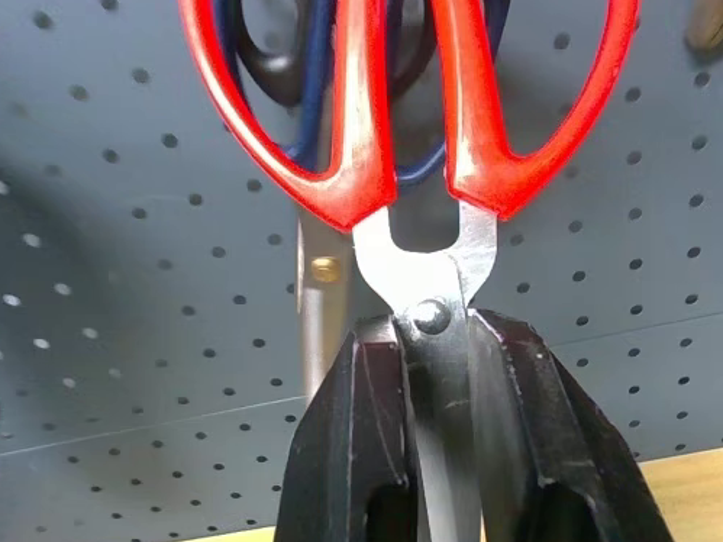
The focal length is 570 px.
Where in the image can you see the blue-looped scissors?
(316,49)

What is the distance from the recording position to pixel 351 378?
0.08 meters

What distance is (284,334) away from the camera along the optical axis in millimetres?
259

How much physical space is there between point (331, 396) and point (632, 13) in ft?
0.27

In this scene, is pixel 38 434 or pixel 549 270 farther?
pixel 38 434

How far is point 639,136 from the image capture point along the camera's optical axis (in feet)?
0.69

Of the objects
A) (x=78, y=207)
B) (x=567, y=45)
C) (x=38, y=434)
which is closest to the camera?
(x=567, y=45)

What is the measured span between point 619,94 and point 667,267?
0.08 m

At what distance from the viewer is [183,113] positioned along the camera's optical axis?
20.9 centimetres

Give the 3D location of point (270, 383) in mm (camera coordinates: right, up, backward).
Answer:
(-44, -54, -275)

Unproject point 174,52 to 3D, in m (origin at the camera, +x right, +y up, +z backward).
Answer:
(-0.064, 0.074, -0.198)

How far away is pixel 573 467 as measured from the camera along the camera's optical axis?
65 mm

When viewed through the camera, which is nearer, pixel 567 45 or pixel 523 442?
pixel 523 442

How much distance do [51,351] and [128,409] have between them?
46mm

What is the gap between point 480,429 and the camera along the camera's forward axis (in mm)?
90

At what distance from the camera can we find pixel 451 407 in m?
0.10

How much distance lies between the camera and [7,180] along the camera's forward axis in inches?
8.81

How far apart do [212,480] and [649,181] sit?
0.867 feet
